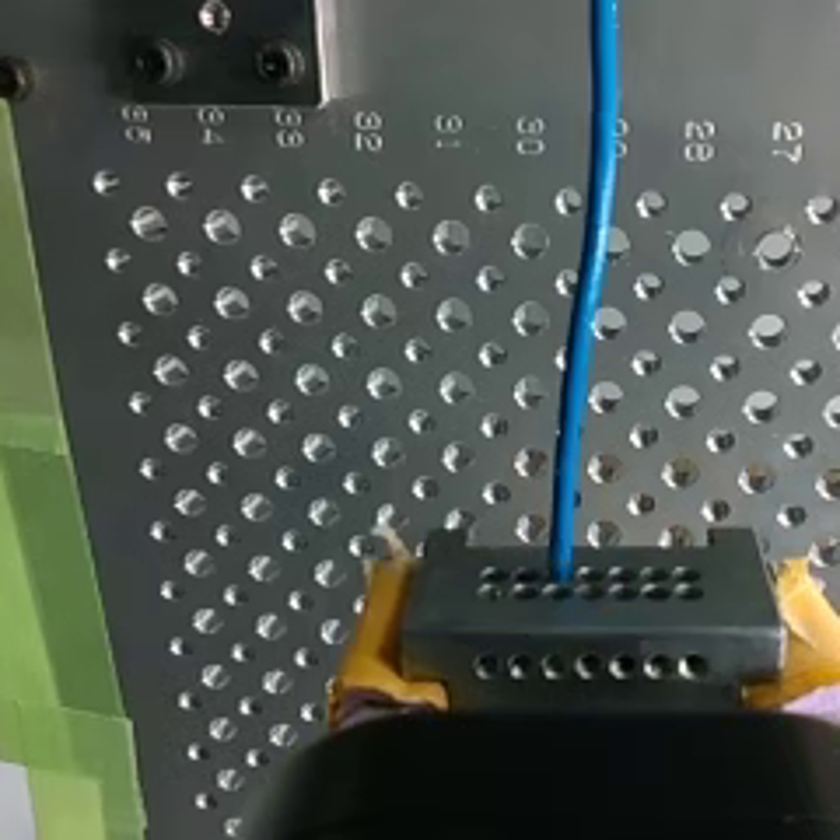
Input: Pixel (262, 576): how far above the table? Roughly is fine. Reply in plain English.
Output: It's 0 cm up.
